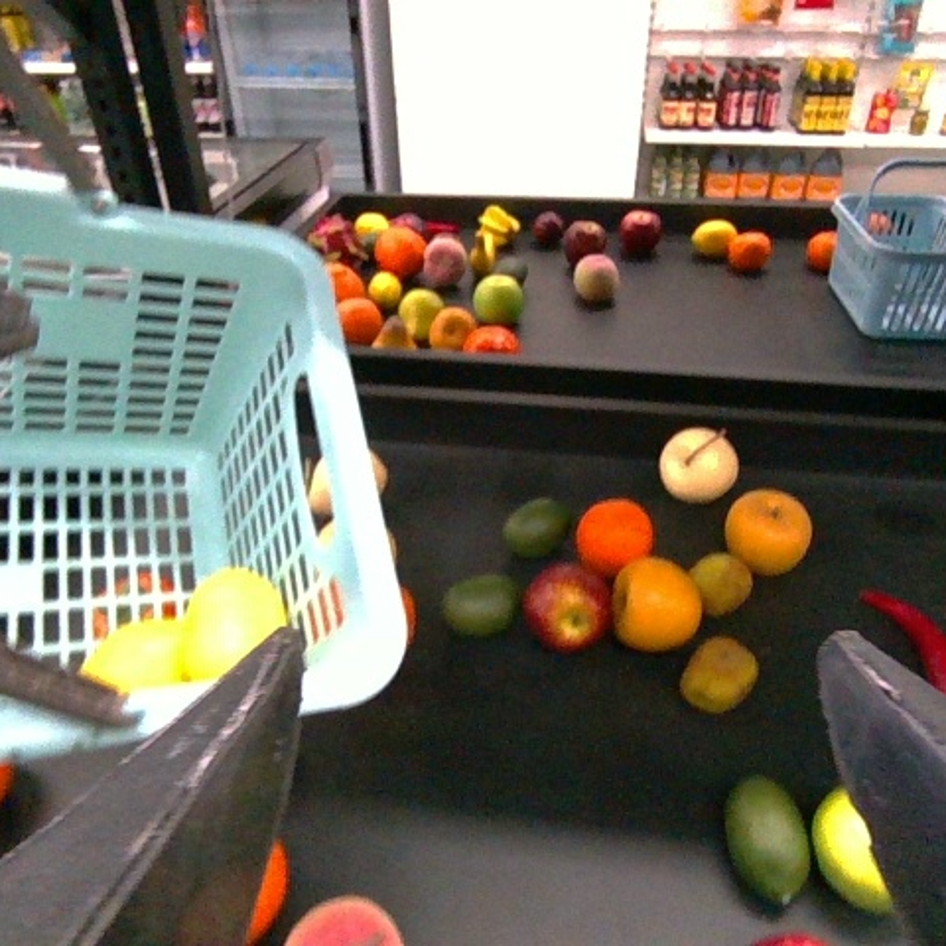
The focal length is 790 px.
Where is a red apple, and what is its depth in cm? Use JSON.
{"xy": [566, 606], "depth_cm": 70.7}
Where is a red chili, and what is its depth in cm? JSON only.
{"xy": [921, 635], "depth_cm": 73.7}
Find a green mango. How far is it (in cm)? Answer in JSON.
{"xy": [769, 838], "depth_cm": 54.5}
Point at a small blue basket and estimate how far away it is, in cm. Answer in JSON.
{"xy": [917, 259], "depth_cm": 125.7}
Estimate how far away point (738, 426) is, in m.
0.974
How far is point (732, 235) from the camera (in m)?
1.649
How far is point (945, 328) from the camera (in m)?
1.335
